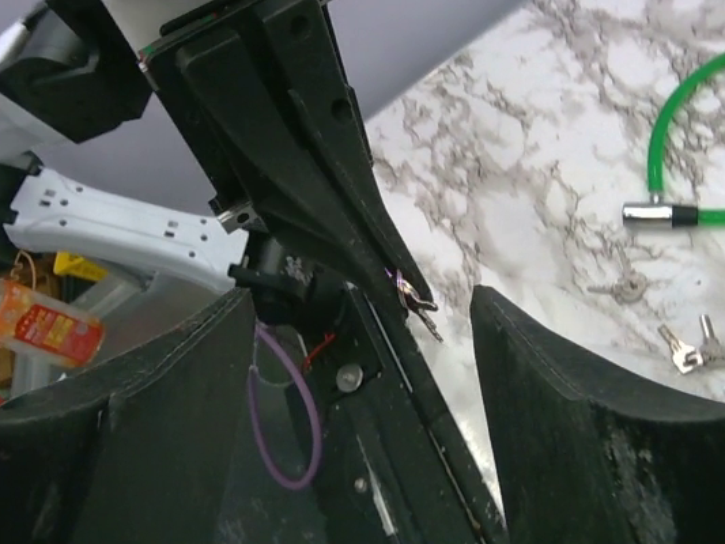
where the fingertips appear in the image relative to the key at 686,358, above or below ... above
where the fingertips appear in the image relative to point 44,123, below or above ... below
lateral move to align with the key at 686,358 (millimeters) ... right: 238
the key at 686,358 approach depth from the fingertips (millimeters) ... 101
